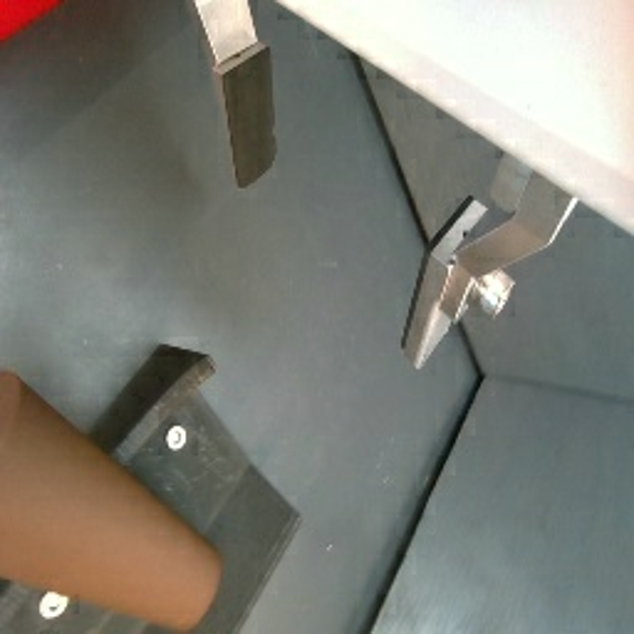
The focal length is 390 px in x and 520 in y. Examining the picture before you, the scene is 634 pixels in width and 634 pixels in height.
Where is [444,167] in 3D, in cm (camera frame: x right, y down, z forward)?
(10.9, -9.1, 31.0)

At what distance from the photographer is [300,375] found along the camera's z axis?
10.55 inches

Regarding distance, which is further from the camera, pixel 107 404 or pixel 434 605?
pixel 434 605

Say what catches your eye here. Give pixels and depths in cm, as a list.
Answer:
- fixture [224, 486]: 22.9 cm

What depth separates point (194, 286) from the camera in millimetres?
226

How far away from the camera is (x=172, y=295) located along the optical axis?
0.717 feet

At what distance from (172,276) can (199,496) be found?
9.6 cm

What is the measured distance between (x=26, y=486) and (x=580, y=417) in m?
0.425

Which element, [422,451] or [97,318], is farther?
[422,451]

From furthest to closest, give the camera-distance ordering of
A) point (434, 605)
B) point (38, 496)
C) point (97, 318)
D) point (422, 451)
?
point (422, 451) → point (434, 605) → point (97, 318) → point (38, 496)

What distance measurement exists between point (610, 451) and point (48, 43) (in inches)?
18.67

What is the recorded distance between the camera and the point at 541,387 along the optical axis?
14.76 inches

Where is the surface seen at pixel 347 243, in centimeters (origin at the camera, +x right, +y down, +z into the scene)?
(2.9, -4.1, 29.2)

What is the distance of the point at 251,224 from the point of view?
246mm

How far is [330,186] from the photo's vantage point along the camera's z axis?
0.926 feet

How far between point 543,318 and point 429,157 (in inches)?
6.15

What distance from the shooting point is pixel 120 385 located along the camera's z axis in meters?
0.204

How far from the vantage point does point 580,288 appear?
1.092 ft
